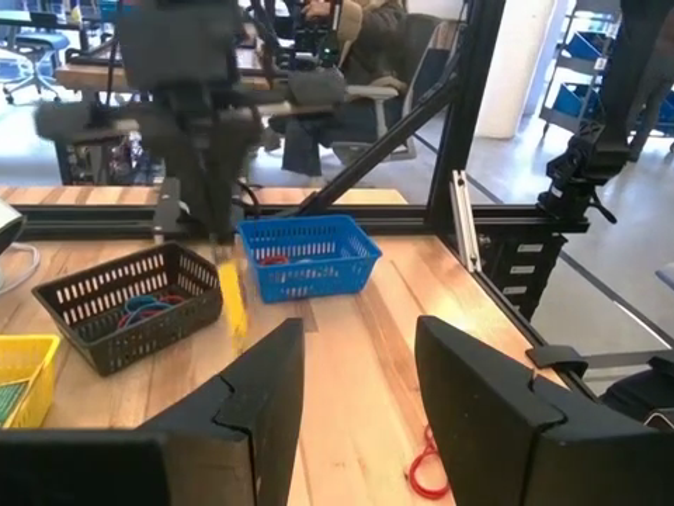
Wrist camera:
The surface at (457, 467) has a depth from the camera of 8.3 cm.
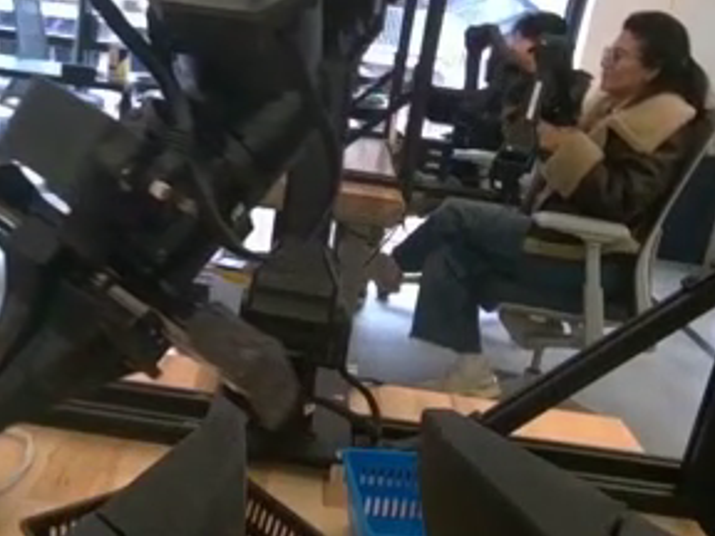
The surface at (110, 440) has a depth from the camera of 66.0 cm.
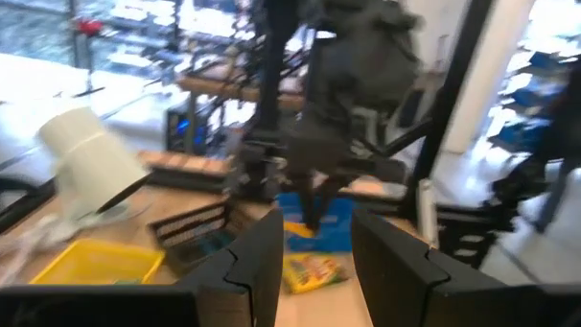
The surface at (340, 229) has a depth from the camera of 53.4 cm.
